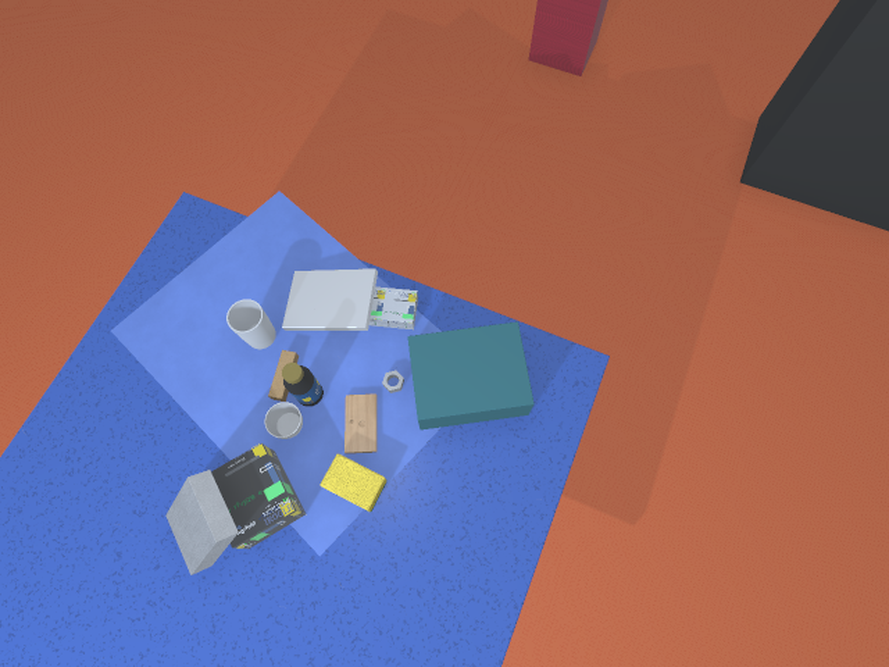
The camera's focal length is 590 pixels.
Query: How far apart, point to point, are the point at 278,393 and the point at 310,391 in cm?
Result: 7.9 cm
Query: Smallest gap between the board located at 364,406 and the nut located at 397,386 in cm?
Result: 1.9 cm
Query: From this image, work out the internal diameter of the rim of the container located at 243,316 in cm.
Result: 5.4 cm
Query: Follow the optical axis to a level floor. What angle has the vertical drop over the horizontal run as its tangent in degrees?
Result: 69°
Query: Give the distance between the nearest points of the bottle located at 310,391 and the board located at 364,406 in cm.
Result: 4.0 cm
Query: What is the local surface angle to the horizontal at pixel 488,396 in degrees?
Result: 0°
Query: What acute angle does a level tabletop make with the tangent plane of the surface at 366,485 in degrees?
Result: 0°
